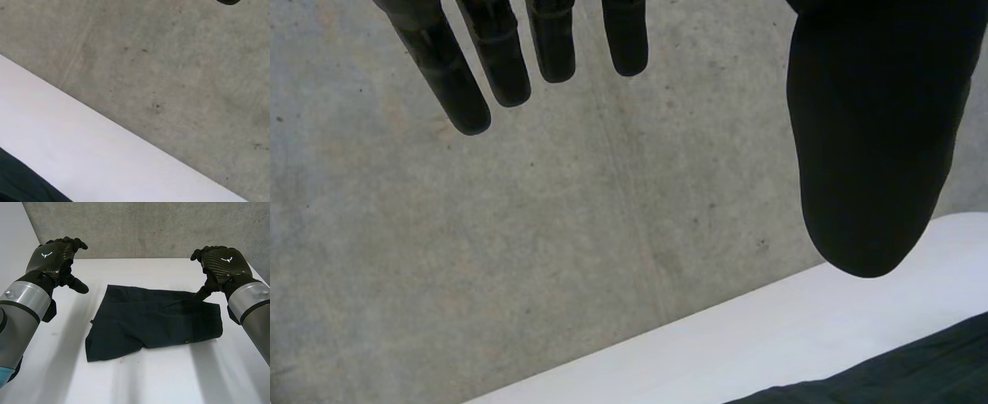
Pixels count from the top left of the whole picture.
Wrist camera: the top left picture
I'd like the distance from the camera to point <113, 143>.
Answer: 64.8 cm
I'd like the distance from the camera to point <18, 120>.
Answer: 54.6 cm
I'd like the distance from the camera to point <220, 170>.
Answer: 72.1 cm
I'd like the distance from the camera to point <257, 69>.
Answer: 66.3 cm
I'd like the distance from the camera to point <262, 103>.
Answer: 67.5 cm
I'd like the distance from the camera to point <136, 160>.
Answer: 63.5 cm
